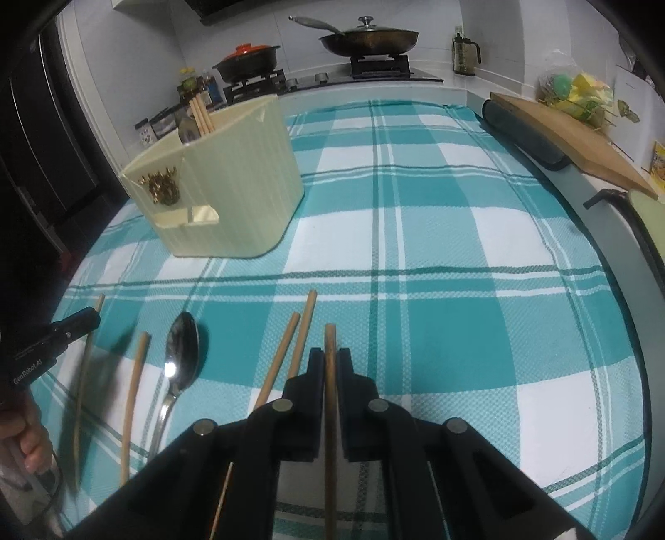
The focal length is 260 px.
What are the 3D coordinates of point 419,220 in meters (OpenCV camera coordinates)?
(0.087, -0.064, 0.226)

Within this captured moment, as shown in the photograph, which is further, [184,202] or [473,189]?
[473,189]

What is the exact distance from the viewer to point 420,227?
0.220 m

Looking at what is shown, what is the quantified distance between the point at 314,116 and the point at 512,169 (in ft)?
1.418

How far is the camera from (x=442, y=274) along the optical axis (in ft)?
0.610

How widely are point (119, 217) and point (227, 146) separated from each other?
1.642ft

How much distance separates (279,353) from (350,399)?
0.330ft

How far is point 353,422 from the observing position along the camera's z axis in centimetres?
7.1

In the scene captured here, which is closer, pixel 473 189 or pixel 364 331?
pixel 364 331

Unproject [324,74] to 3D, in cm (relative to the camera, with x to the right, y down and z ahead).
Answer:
(-0.9, -60.0, 53.2)

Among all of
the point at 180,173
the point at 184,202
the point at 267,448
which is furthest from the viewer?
the point at 184,202

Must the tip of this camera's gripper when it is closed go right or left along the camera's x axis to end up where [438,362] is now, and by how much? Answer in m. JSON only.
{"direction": "right", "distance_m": 0.069}

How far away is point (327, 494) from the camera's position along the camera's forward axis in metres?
0.112

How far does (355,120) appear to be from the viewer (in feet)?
1.434

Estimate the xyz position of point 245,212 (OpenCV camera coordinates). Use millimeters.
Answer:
(-70, -63, 200)

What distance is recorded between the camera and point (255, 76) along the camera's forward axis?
2.066 feet

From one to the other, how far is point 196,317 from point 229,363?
62 mm

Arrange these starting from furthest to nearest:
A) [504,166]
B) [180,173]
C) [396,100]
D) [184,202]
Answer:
[396,100] > [504,166] > [184,202] > [180,173]

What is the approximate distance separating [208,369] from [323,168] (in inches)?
11.11

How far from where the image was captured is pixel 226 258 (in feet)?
0.816

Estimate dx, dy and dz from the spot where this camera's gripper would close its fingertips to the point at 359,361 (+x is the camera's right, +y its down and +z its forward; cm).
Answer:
(1.9, 1.1, 3.1)

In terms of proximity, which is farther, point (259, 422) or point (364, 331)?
point (364, 331)

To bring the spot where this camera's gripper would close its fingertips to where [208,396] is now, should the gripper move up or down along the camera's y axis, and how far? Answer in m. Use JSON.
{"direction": "down", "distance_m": 0.044}

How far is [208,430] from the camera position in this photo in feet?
0.197

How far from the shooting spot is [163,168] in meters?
0.161

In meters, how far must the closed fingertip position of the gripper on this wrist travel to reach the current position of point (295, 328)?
0.060

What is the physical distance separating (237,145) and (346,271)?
133 mm
